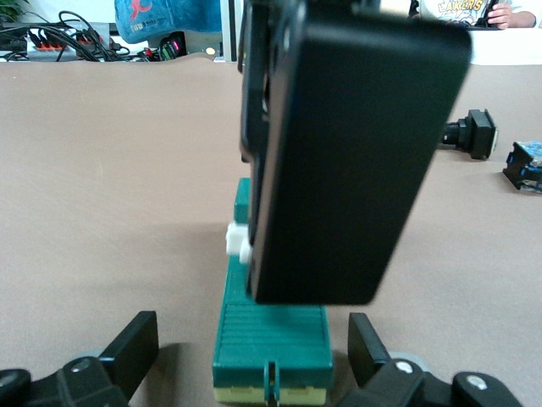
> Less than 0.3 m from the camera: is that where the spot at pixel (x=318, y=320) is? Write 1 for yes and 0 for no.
1
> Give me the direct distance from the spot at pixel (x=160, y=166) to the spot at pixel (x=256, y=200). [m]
0.215
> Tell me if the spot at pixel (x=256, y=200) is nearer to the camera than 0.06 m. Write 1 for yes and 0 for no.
0
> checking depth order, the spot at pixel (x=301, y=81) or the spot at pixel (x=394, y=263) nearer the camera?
spot at pixel (x=301, y=81)
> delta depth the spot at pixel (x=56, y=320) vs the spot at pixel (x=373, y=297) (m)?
0.060
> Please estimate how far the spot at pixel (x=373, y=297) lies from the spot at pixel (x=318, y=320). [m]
0.034
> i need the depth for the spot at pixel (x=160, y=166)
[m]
0.290
